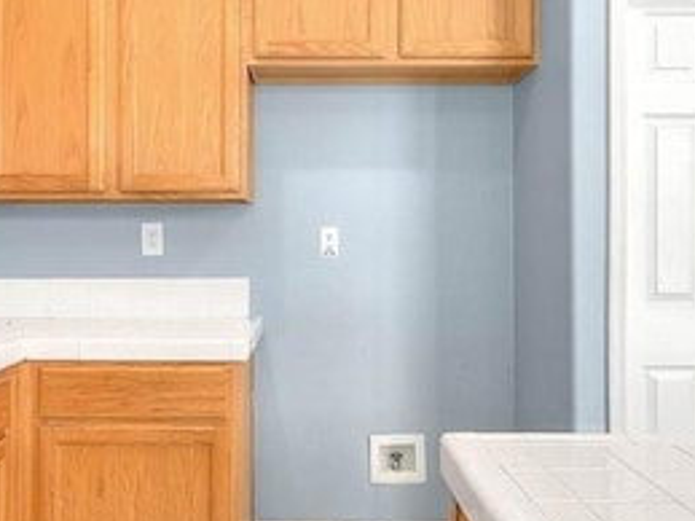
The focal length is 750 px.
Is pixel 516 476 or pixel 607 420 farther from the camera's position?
pixel 607 420

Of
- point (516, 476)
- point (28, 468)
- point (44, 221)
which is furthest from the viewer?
point (44, 221)

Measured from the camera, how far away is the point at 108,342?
2231mm

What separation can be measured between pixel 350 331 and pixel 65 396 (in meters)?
1.10

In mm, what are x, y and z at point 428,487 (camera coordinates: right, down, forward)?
(297, 852, 2972)

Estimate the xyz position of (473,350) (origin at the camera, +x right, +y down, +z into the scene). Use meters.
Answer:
(0.47, 0.33, 2.93)

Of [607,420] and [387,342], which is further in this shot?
[387,342]

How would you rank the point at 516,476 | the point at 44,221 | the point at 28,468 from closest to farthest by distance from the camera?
the point at 516,476 < the point at 28,468 < the point at 44,221

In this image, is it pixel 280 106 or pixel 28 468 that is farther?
pixel 280 106

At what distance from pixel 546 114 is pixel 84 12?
159 centimetres

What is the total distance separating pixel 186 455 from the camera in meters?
2.28

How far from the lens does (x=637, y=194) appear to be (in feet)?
7.53

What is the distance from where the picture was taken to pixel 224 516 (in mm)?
2286

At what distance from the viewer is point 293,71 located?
2.64m

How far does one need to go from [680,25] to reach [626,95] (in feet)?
1.23

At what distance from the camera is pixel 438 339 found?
115 inches

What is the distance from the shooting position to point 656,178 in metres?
2.37

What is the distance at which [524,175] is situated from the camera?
274cm

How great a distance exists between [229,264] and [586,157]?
135 cm

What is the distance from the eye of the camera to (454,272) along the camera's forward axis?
115 inches

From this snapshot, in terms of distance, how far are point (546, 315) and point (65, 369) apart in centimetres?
152

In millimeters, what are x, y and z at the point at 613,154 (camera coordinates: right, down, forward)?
(767, -317, 2223)

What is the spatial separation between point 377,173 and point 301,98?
406 millimetres
